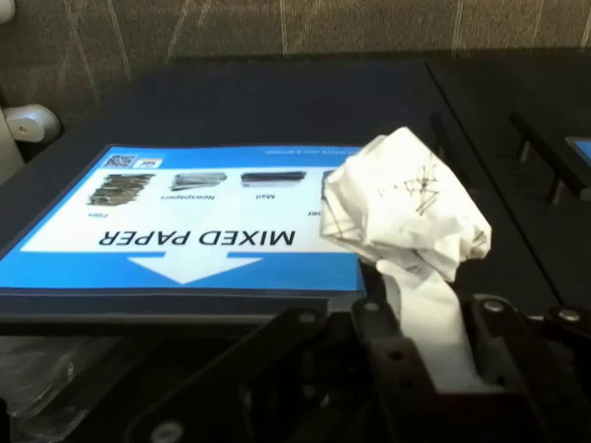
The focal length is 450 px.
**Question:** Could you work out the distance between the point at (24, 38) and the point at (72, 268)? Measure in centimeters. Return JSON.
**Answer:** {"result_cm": 74.0}

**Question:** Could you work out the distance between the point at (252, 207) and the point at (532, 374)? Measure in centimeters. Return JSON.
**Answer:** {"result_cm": 29.8}

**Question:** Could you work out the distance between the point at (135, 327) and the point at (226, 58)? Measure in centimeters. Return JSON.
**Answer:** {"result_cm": 66.8}

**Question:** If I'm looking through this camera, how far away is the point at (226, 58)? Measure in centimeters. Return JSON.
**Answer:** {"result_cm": 84.4}

